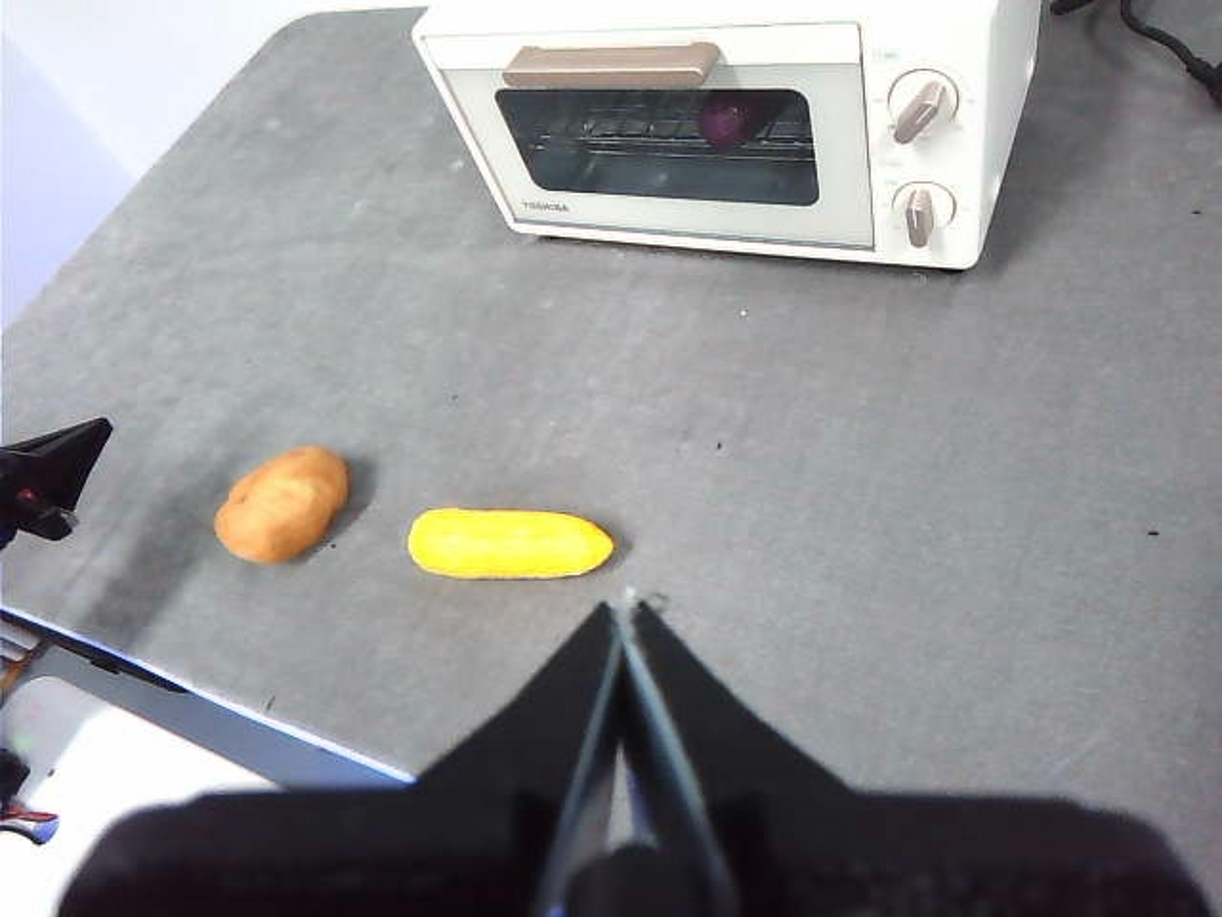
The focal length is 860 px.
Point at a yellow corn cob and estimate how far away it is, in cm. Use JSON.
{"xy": [451, 543], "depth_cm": 53.3}
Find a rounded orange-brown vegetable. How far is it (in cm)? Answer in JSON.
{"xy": [277, 514], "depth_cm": 57.5}
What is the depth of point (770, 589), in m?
0.502
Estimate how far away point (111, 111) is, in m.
1.393
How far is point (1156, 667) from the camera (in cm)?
42.5
